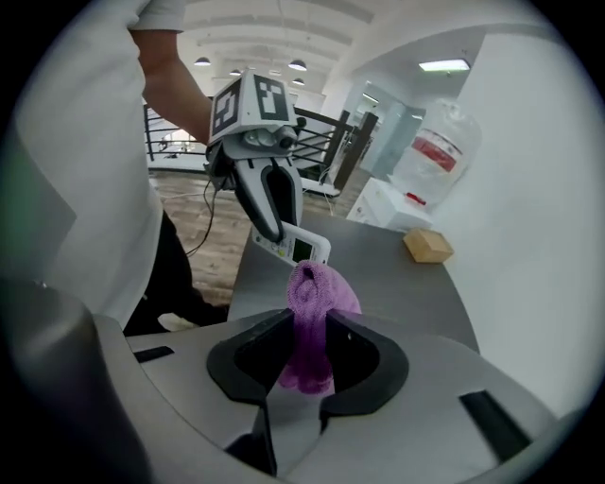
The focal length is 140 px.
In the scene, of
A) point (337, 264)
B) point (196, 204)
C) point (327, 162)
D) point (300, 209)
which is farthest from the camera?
point (327, 162)

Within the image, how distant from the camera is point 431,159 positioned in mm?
395

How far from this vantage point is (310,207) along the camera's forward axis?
1859 millimetres

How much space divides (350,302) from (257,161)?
176 millimetres

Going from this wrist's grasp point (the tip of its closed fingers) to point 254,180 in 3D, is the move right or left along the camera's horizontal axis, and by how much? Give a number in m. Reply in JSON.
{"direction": "left", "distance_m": 0.053}

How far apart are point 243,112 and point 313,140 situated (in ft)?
10.247

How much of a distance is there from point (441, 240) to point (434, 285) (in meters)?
0.217

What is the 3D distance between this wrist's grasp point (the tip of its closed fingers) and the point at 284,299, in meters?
0.162

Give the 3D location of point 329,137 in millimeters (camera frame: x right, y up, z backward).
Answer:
(278, 1381, -1667)

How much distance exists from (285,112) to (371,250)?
40.8 centimetres

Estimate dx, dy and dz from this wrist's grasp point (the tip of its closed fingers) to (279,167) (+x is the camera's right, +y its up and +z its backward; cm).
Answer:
(-3.2, 15.0, -7.1)

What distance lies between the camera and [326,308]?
3.86 inches

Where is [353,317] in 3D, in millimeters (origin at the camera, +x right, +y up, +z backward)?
(30, -53, -88)

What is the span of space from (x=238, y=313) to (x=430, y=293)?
1.798 ft

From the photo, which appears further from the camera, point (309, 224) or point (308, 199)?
point (308, 199)

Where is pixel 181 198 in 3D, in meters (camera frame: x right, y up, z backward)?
(-1.402, 0.454, -1.237)

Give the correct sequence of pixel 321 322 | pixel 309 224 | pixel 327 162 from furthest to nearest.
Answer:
pixel 327 162, pixel 309 224, pixel 321 322

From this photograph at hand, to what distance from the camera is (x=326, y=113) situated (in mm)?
3072

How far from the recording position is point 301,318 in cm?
9.8

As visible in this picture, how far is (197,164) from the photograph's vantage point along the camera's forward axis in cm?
160.3

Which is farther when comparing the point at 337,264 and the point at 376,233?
the point at 376,233

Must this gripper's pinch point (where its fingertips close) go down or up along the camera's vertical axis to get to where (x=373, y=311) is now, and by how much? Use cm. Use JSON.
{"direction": "down", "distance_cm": 10.8}

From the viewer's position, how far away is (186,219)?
1099mm

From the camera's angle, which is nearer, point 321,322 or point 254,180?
point 321,322

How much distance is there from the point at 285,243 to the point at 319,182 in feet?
6.943

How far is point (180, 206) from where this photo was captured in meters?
1.169

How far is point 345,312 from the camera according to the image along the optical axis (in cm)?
9.6
